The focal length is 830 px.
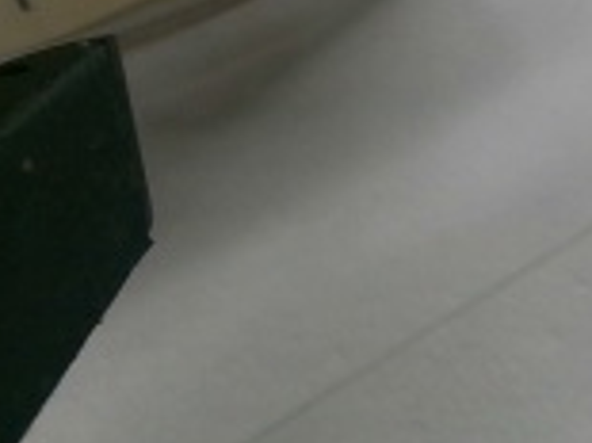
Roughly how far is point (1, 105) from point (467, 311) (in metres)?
0.107

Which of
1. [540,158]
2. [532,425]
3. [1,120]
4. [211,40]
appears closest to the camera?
[1,120]

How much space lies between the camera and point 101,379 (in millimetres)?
166

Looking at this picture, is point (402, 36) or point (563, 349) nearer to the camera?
point (563, 349)

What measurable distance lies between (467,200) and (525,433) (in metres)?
0.049

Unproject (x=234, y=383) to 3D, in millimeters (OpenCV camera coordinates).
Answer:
(-10, 30, 163)

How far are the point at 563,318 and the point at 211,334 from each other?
68mm

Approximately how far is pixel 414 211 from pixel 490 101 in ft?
0.108

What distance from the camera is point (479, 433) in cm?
15.3

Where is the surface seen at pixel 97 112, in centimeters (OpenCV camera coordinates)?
(-1.8, -1.1, 8.5)

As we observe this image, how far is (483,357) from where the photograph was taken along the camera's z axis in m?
0.159

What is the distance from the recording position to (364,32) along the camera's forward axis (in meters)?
0.195

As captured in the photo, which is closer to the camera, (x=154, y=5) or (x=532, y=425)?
(x=532, y=425)

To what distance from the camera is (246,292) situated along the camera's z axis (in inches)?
6.71

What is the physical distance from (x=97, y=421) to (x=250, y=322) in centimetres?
3.1

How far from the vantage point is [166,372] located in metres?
0.165

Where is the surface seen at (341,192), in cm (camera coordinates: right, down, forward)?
(1.0, -0.6, 17.7)

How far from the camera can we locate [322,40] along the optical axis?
195mm

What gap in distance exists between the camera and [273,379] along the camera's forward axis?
0.162 meters

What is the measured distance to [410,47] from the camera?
19.2cm

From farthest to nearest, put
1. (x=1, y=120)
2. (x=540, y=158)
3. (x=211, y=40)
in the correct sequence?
(x=211, y=40), (x=540, y=158), (x=1, y=120)

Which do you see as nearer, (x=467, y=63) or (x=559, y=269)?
(x=559, y=269)

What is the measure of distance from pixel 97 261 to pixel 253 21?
0.406ft
